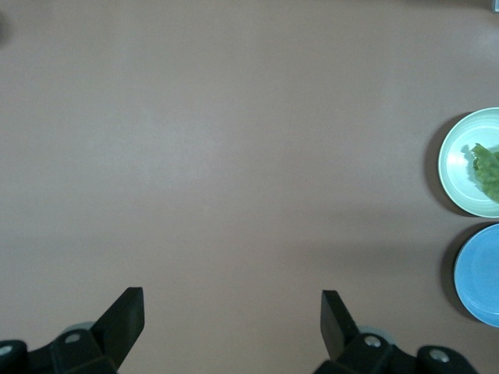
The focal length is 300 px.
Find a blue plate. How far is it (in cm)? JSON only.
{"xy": [477, 262], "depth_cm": 55.5}
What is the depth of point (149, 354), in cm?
58.6
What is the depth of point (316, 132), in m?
0.566
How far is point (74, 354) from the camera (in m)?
0.100
